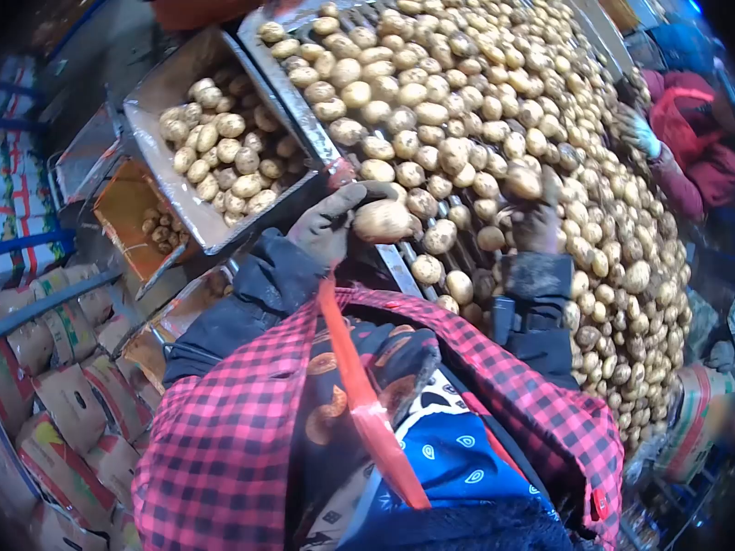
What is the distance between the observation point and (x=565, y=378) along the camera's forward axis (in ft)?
1.05

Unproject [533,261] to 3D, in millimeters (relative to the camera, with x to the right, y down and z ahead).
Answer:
(222, -20, 331)

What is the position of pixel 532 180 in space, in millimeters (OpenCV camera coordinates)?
(211, -122, 302)

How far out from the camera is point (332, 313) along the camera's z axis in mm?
163

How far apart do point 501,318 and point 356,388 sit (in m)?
0.31

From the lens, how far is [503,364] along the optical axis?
0.19 meters

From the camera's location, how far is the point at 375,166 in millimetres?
426

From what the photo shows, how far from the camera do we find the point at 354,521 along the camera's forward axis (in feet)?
0.29

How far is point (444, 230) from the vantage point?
450mm

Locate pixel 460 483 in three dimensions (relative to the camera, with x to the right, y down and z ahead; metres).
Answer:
(0.040, 0.088, 0.092)

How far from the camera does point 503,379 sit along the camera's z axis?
0.18 metres

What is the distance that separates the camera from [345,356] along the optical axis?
13.2 cm

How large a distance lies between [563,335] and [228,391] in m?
0.41

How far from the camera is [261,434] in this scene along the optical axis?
0.424 feet

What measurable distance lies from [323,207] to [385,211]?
6.8cm
